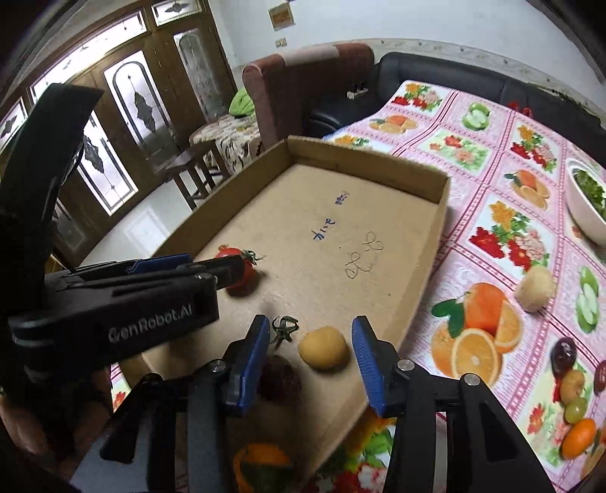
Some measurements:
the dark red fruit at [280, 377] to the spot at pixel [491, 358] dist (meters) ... 0.15
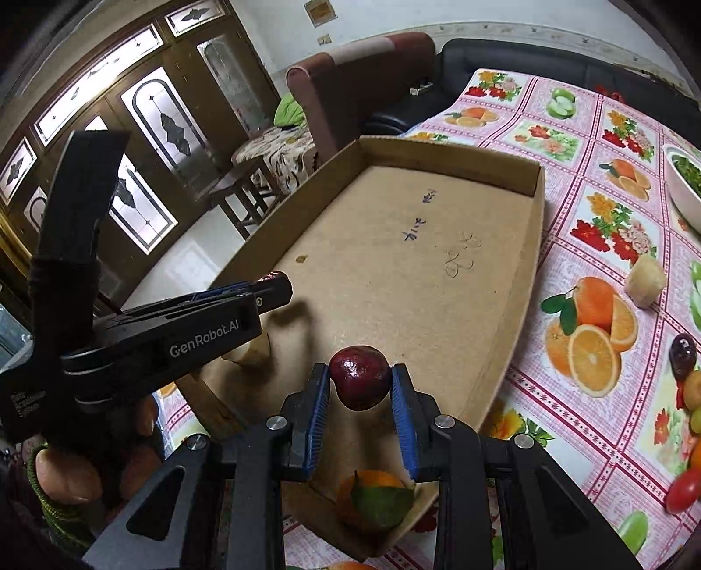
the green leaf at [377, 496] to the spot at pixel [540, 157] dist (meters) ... 0.35
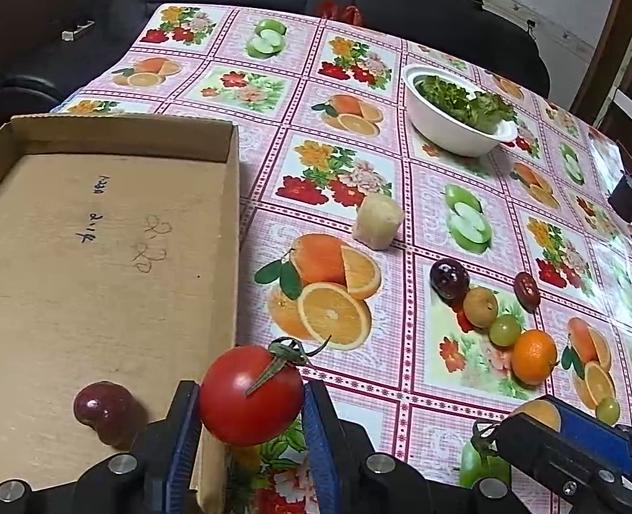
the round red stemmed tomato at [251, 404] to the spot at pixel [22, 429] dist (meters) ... 0.13
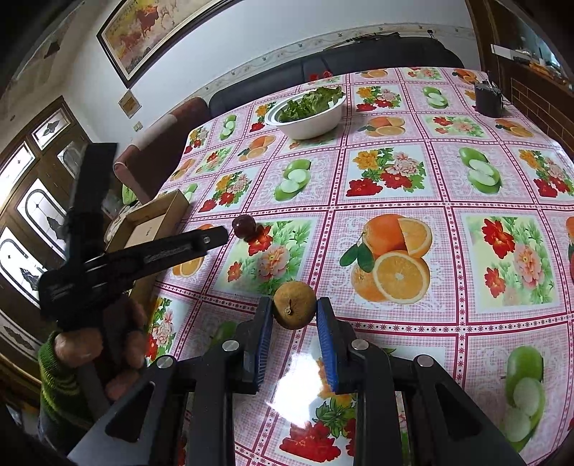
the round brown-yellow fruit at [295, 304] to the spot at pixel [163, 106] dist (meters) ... 2.46
